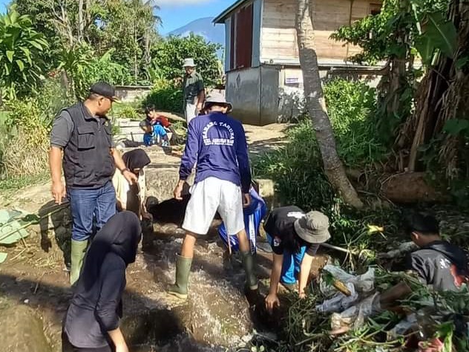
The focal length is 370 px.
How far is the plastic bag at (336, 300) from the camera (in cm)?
310.4
